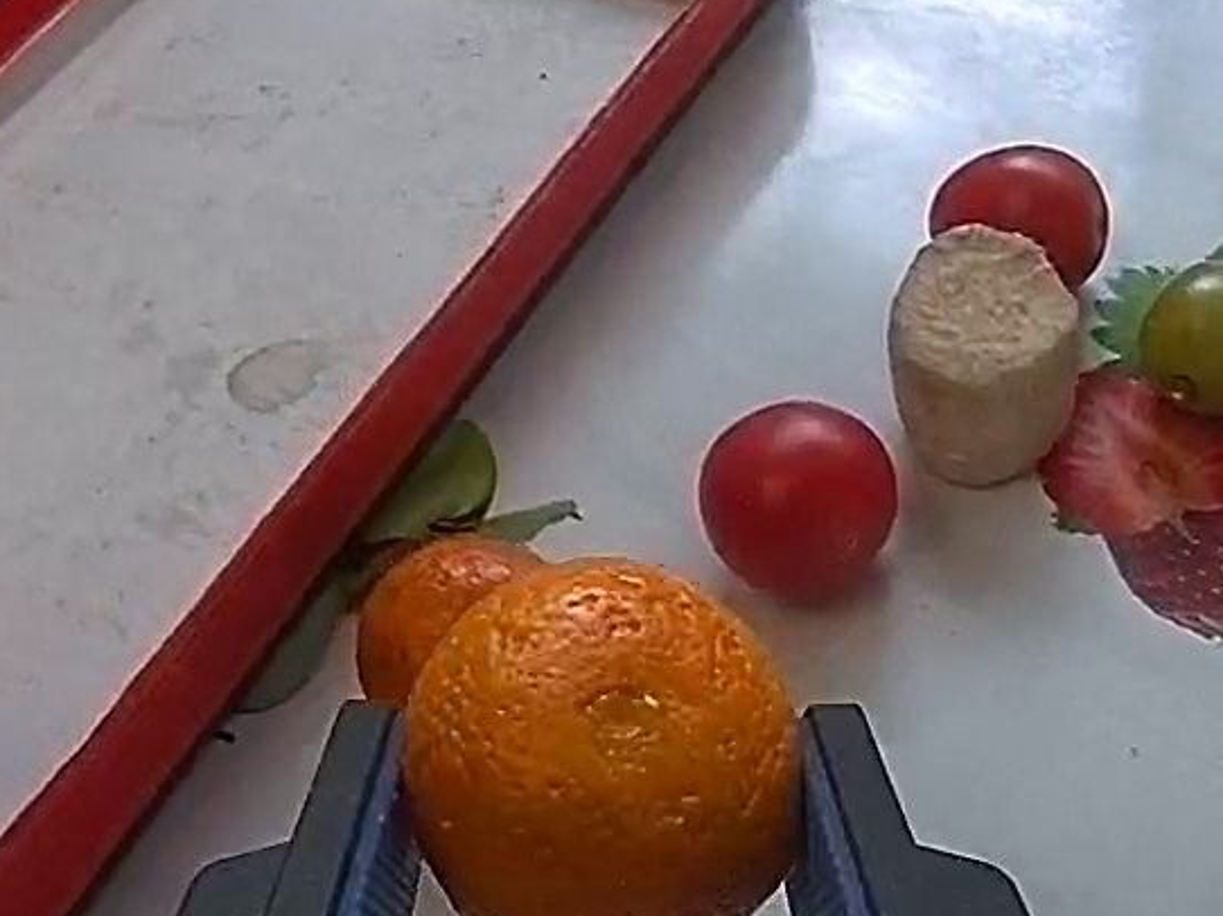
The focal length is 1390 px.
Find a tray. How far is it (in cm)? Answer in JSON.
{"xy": [84, 344], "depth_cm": 30.5}
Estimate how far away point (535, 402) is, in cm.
26.9
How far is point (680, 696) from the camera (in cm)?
10.7
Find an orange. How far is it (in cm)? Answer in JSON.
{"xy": [599, 729], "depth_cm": 10.5}
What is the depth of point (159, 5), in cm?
39.9
